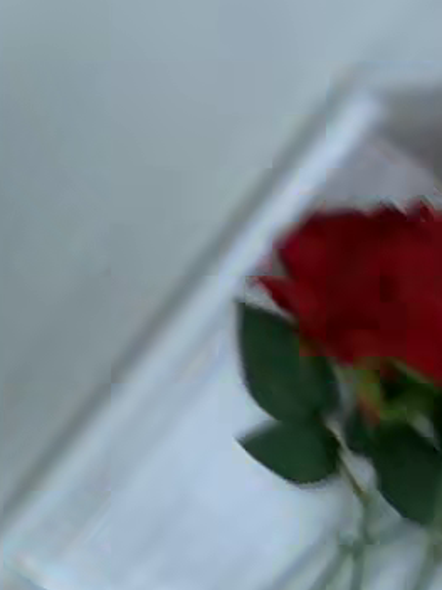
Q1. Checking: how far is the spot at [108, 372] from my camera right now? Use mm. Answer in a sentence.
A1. The distance from the camera to the spot at [108, 372] is 375 mm.

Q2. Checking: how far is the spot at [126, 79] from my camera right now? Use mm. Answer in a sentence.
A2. The distance from the camera to the spot at [126, 79] is 361 mm.

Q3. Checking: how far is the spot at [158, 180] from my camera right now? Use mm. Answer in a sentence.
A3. The distance from the camera to the spot at [158, 180] is 364 mm.

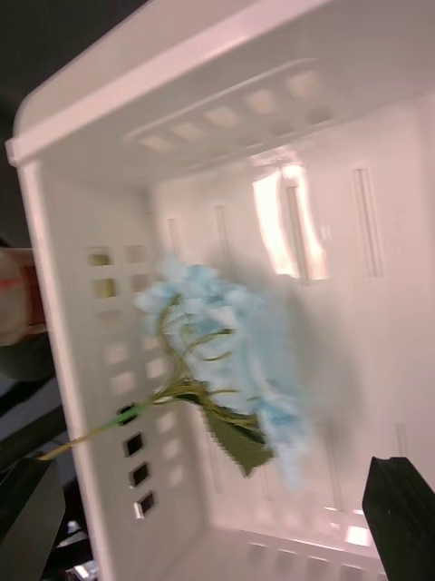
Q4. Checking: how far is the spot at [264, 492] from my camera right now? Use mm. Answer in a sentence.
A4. The distance from the camera to the spot at [264, 492] is 305 mm.

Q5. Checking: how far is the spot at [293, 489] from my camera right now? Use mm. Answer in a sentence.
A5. The distance from the camera to the spot at [293, 489] is 277 mm.

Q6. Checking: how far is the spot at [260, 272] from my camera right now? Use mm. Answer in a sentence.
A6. The distance from the camera to the spot at [260, 272] is 285 mm.

